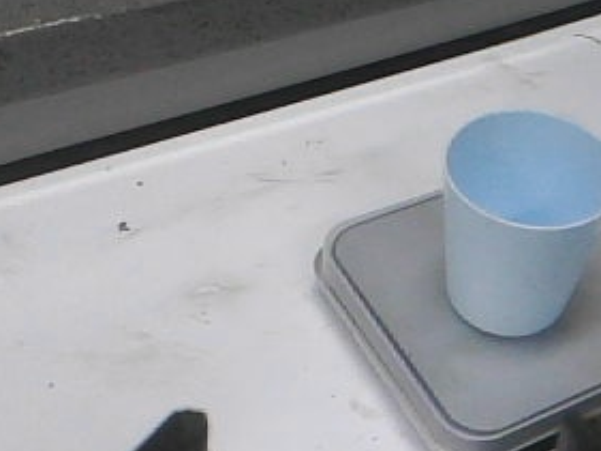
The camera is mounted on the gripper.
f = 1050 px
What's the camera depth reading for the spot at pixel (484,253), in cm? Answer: It's 43.1 cm away.
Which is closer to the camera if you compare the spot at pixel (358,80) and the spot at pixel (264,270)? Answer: I'd say the spot at pixel (264,270).
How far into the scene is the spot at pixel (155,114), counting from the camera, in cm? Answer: Estimated at 62.7 cm.
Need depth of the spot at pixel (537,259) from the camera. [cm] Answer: I'd estimate 42.3 cm.
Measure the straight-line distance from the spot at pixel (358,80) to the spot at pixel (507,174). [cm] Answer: 22.7 cm
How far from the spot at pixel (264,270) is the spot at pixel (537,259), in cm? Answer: About 17.5 cm, straight-line.
